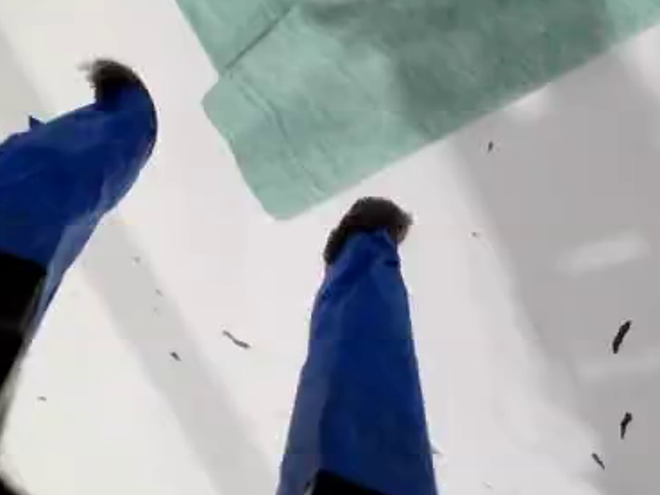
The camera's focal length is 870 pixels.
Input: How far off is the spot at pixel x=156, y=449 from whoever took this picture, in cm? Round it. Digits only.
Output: 36
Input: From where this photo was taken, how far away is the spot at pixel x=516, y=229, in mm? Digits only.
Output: 246
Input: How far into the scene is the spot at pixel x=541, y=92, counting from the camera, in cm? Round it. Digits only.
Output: 22
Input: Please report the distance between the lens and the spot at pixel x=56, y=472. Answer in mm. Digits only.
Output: 397
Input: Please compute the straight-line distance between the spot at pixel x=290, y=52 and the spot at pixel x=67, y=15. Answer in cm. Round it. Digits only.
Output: 8
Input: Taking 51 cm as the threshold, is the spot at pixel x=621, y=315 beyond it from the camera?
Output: No.
